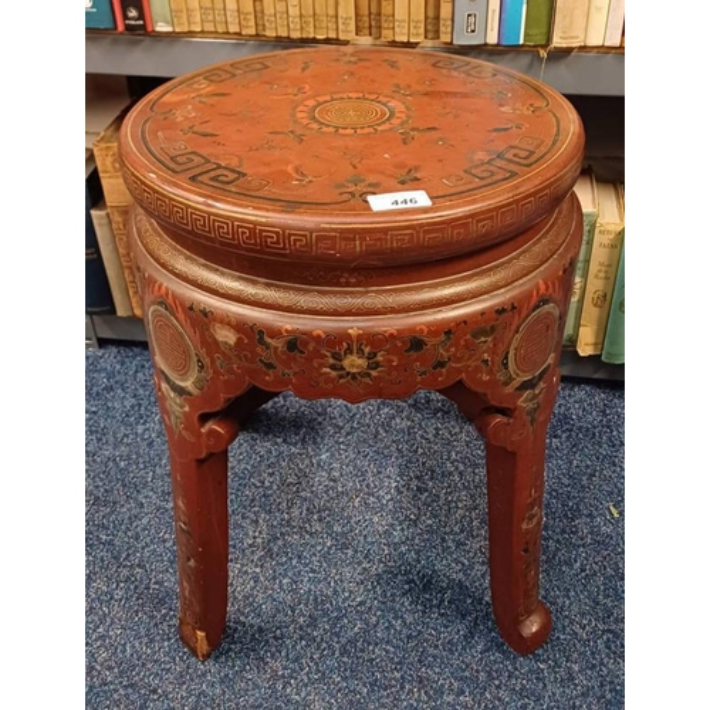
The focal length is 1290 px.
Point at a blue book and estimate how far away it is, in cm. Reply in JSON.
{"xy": [93, 252], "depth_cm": 148.4}
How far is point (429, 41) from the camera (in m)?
1.305
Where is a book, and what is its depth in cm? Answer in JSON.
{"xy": [117, 202], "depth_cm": 143.4}
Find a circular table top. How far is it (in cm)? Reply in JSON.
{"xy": [351, 152], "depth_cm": 102.4}
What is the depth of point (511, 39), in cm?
128.8
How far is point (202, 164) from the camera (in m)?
1.011
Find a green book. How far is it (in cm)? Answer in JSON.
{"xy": [584, 254], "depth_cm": 139.4}
